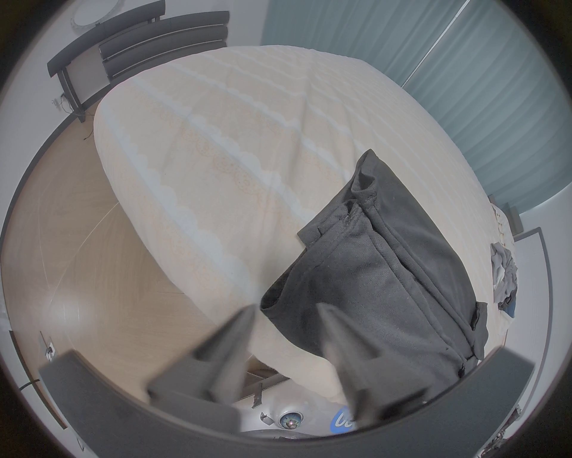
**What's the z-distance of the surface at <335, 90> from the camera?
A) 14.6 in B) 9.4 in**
B)

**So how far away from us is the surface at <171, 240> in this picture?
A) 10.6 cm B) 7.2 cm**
A)

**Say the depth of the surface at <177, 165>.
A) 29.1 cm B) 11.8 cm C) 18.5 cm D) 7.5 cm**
B)

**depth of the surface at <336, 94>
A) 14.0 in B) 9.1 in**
B)

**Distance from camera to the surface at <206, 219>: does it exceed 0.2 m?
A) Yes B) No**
B)

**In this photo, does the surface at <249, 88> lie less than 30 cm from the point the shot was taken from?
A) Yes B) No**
A)

